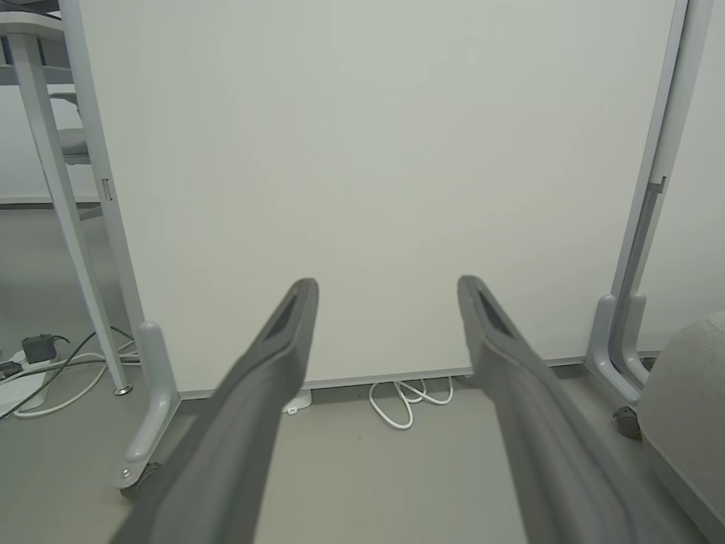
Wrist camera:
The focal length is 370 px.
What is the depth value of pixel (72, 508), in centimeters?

Approx. 66.1 cm.

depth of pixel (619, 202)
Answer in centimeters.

Approx. 69.9 cm.

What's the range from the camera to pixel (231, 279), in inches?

Approx. 28.3 in.

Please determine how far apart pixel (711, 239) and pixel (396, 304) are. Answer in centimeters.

Approx. 72.8 cm.

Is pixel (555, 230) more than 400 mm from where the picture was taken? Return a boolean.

True

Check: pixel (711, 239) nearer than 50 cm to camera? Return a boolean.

False

